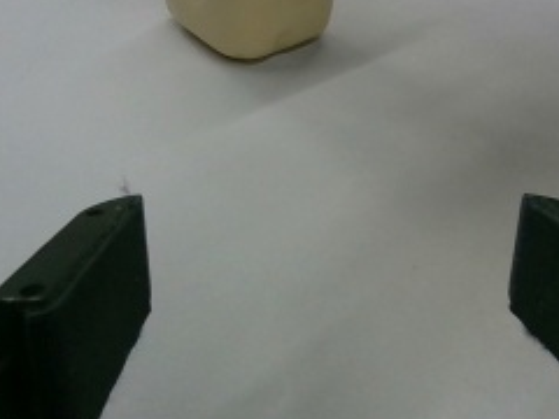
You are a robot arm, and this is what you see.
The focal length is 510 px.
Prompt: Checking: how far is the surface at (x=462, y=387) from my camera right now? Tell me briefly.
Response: The camera is 17.0cm from the surface at (x=462, y=387).

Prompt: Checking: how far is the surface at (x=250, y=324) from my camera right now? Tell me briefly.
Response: That's 17.9cm.

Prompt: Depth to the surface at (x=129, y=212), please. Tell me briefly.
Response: It's roughly 8.9cm from the lens.

